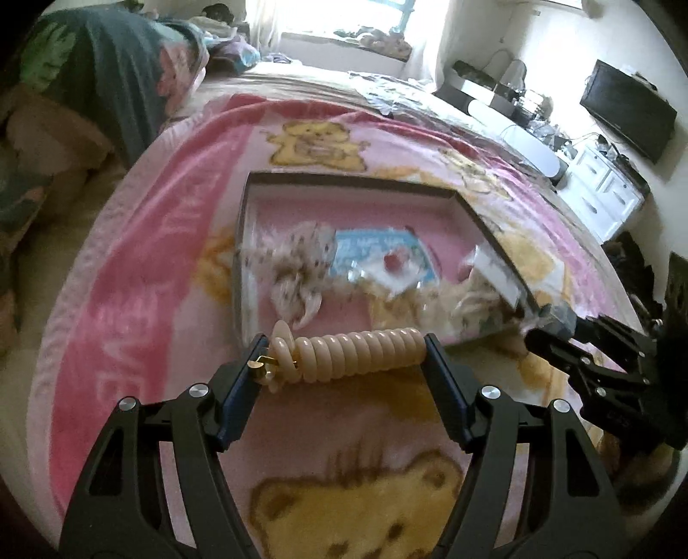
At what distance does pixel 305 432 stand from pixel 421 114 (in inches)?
34.69

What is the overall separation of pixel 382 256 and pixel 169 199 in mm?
266

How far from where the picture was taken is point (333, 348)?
0.326 feet

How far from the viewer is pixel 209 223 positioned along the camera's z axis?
264mm

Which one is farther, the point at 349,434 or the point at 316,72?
the point at 316,72

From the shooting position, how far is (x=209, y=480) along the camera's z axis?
0.041 metres

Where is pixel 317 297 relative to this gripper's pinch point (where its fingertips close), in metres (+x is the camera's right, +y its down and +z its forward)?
(-0.019, -0.017, 0.066)

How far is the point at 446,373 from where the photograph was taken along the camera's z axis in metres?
0.090

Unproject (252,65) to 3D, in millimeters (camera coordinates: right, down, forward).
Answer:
(-450, -1025, 946)

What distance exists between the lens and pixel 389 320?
0.690 ft

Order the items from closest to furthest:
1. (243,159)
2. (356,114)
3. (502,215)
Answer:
(243,159)
(502,215)
(356,114)

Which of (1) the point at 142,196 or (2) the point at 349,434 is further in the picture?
(1) the point at 142,196

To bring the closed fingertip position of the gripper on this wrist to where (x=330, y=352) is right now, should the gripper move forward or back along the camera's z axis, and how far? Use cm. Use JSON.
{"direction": "back", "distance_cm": 3.3}

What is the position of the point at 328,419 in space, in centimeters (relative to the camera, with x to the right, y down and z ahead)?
(-1.0, 10.1, 16.4)

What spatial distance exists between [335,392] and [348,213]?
0.699 ft

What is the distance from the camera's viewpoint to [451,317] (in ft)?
0.796

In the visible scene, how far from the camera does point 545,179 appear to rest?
2.697ft

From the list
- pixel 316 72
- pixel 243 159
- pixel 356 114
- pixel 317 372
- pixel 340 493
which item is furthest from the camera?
pixel 316 72

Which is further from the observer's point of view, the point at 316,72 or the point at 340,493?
the point at 316,72

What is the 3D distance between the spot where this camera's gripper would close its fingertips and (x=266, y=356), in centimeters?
4.6

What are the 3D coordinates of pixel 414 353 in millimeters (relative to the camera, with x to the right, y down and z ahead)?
(30, 34, 108)

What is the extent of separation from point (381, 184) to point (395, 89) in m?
1.243

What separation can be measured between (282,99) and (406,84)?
1339 mm

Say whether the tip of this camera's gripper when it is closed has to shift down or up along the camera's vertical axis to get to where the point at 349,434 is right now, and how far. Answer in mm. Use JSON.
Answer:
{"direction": "down", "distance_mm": 76}

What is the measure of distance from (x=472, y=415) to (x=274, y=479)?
0.135 meters

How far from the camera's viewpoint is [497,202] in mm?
480

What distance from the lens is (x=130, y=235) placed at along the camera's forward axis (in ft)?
0.732
